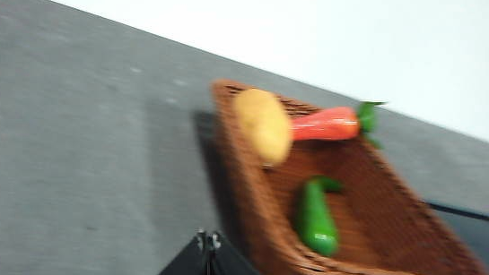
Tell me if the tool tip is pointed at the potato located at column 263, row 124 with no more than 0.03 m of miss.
no
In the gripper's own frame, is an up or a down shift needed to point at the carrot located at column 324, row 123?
down
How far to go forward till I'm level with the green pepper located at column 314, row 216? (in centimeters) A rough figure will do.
19 cm
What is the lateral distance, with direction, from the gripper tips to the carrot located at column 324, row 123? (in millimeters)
133 mm to the right
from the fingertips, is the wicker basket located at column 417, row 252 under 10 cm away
no
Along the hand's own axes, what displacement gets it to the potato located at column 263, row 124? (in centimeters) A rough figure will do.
5 cm to the right, 3 cm down, 27 cm forward
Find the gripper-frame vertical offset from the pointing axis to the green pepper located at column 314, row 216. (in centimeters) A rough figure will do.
9 cm down
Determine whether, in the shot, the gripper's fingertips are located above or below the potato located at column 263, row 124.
below
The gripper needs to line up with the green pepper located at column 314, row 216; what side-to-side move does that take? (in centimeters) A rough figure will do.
9 cm to the right
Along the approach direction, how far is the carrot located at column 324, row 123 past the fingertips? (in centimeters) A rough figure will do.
34 cm
